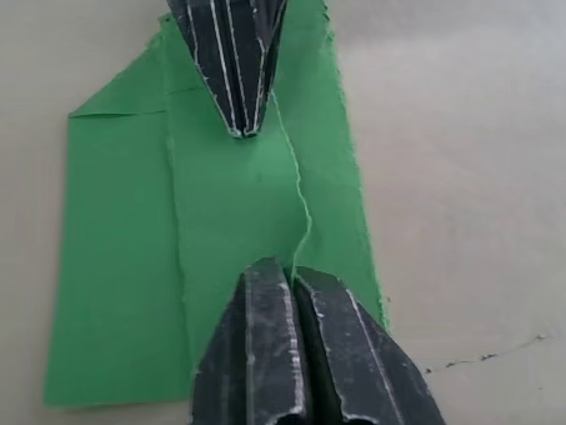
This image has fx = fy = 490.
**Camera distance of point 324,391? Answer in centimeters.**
The depth is 6.4cm.

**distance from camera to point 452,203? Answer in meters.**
Roughly 0.114m.

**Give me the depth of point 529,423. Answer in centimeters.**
I'd say 9.5cm.

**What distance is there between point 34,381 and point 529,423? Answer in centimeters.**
My estimate is 10.2cm.

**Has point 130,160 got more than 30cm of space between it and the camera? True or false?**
false

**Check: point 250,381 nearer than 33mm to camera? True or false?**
false

